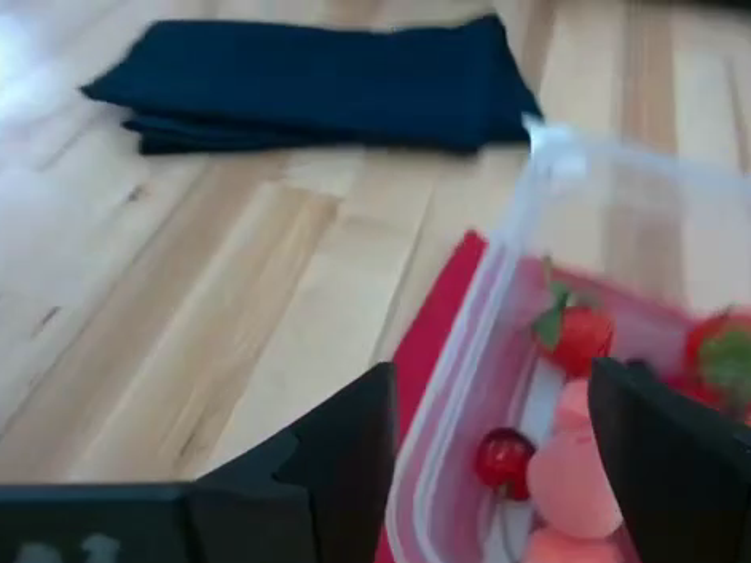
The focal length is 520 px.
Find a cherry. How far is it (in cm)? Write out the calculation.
Position in the image: (504, 460)
Edge pixels: (498, 492), (509, 428)
Size in pixels = √((509 - 498)² + (492 - 428)²) = 65 px
Actual size ≈ 2.1 cm
Distance = focal length × actual size / size in pixels = 520 × 2.1 / 65 = 16.8 cm
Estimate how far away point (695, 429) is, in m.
0.071
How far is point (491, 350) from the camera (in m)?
0.213
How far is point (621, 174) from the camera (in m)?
0.287
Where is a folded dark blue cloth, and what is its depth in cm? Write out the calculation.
Position in the image: (311, 83)
Edge pixels: (83, 93), (525, 84)
Size in pixels = √((525 - 83)² + (93 - 84)²) = 442 px
Actual size ≈ 25.6 cm
Distance = focal length × actual size / size in pixels = 520 × 25.6 / 442 = 30.1 cm
